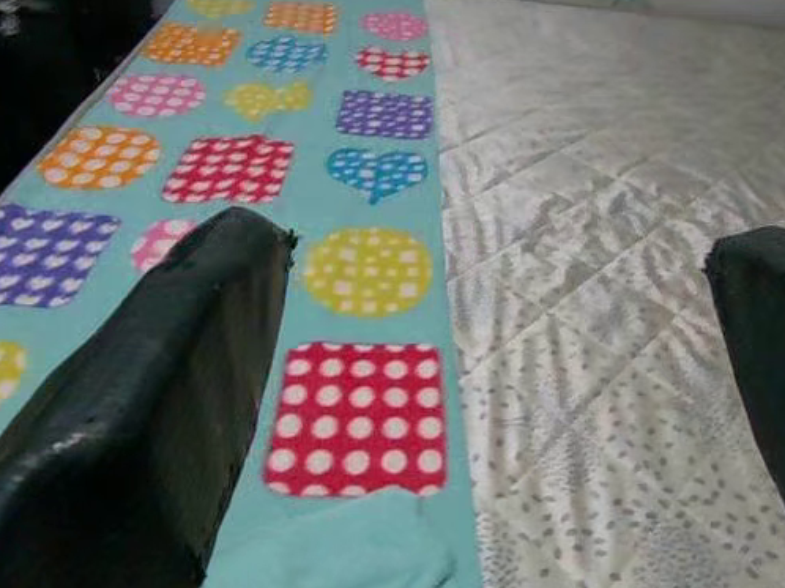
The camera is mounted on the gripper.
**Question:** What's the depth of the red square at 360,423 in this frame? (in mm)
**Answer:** 504 mm

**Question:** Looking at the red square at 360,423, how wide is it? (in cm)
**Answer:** 13.1 cm

